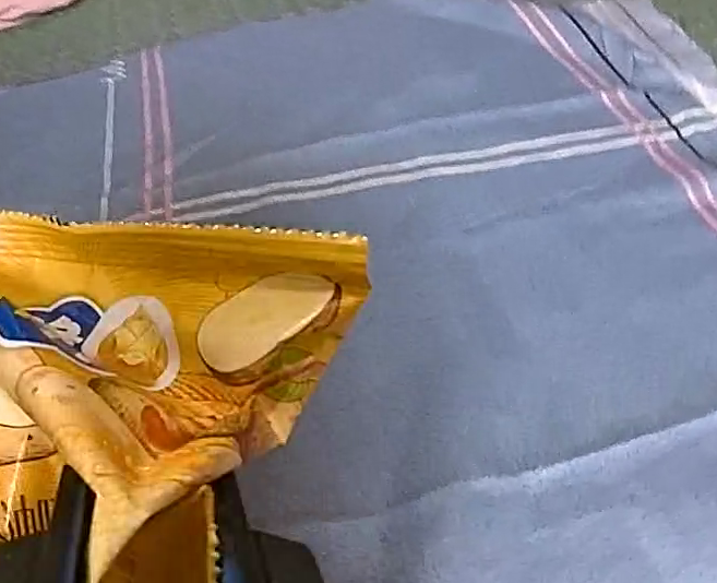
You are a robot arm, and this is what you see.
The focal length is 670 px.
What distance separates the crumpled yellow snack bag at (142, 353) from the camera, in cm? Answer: roughly 11.0 centimetres
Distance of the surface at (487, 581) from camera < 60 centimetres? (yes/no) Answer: yes
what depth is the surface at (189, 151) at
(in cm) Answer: roughly 44.9 centimetres
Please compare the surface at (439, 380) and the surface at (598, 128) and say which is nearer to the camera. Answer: the surface at (439, 380)
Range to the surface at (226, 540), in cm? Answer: roughly 9.1 centimetres
